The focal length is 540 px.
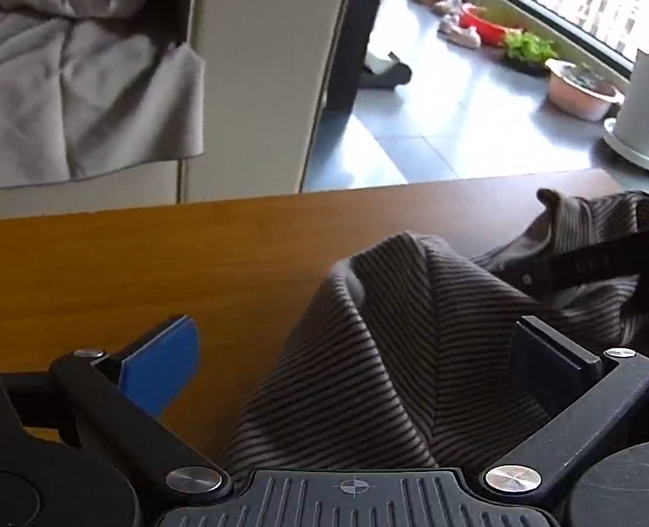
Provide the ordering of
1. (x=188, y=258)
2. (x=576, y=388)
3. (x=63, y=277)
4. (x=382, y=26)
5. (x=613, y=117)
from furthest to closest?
1. (x=382, y=26)
2. (x=613, y=117)
3. (x=188, y=258)
4. (x=63, y=277)
5. (x=576, y=388)

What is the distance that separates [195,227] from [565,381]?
283 millimetres

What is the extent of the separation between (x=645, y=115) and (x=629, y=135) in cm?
11.1

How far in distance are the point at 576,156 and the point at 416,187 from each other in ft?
5.32

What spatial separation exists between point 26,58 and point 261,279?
22.43 inches

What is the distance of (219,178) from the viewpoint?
0.90 metres

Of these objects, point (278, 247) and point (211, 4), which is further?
point (211, 4)

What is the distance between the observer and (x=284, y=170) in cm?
95.2

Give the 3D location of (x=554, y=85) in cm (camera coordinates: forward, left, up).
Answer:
(209.8, -99.5, 74.9)

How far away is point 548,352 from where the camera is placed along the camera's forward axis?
0.12 meters

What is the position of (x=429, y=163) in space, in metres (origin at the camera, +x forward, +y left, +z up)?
(1.516, -0.302, 0.283)

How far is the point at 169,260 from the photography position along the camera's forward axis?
0.33 m

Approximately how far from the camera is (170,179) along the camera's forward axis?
0.85 meters

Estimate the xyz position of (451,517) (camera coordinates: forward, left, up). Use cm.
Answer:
(5.8, -1.4, -3.0)

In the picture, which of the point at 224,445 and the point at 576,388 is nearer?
the point at 576,388

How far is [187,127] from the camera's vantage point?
2.510 ft

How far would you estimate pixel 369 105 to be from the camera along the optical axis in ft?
5.62

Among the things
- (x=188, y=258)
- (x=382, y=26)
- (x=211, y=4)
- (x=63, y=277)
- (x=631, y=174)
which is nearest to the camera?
(x=63, y=277)

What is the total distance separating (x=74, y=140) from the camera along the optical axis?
722 mm

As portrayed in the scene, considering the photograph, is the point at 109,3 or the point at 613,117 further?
the point at 613,117

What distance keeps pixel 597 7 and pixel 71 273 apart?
2.79 meters

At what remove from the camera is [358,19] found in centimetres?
134.5

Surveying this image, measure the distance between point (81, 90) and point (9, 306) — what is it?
1.679 feet
